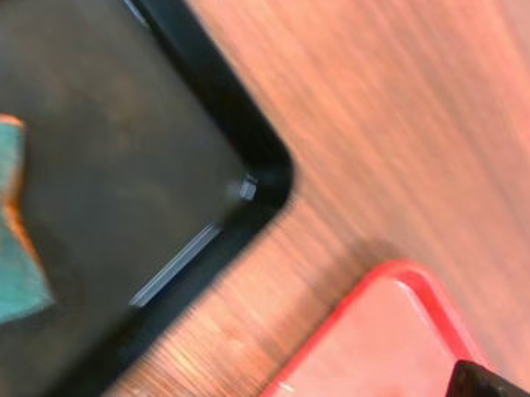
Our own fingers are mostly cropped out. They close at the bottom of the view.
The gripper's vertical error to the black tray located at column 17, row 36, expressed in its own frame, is 0.046 m up.
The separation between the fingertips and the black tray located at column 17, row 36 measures 0.215 m.
